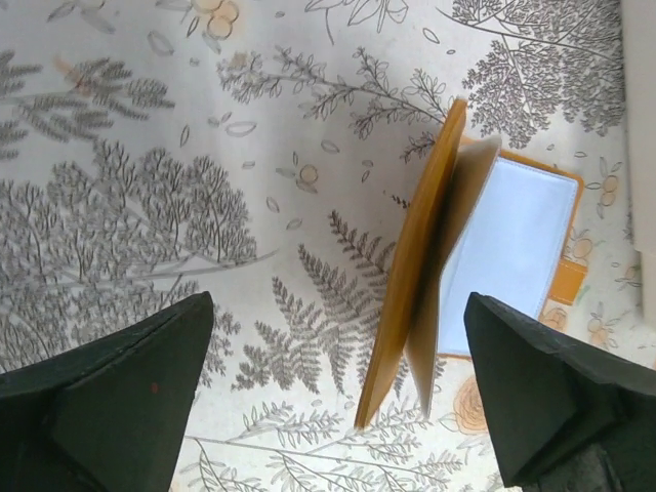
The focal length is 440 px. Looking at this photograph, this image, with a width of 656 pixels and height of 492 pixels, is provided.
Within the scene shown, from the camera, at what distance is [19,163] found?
0.155 meters

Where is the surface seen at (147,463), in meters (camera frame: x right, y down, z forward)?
(-0.041, 0.050, 0.101)

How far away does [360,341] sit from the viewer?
208 mm

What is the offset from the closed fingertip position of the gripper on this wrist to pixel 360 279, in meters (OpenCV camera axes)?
(0.010, -0.005, 0.051)

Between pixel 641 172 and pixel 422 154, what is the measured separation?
0.121 m

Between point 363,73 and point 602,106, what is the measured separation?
12.7 centimetres

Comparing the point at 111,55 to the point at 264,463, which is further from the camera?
the point at 264,463

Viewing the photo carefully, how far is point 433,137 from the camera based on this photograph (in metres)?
0.192

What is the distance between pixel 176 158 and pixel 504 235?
0.146 m

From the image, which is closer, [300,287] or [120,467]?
[120,467]

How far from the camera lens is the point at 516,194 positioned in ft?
0.654

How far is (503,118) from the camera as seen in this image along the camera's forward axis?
19.9 cm

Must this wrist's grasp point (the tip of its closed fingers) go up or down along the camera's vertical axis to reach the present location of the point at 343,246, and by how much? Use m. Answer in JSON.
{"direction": "up", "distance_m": 0.020}

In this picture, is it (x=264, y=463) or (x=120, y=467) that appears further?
(x=264, y=463)

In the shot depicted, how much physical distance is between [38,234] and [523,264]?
204 millimetres

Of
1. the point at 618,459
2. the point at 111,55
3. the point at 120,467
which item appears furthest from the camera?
the point at 111,55

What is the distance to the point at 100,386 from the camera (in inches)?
3.26

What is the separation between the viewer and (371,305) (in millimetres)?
205

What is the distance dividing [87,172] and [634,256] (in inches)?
10.87

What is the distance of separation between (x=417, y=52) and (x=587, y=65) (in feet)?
0.295

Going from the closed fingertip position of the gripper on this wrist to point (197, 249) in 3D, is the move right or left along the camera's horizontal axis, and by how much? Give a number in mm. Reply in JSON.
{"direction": "left", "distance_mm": 56}

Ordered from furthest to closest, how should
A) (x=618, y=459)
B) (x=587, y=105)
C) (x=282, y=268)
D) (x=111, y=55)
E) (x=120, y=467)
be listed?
(x=587, y=105) > (x=282, y=268) > (x=111, y=55) > (x=120, y=467) > (x=618, y=459)

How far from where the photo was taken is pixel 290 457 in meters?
0.214

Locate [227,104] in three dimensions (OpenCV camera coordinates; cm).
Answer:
(-3.8, -5.3, 16.7)

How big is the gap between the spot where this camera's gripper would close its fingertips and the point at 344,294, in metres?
0.051

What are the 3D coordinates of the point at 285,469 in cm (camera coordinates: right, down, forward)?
(-2.1, 11.0, 21.5)

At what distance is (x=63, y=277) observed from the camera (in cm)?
16.7
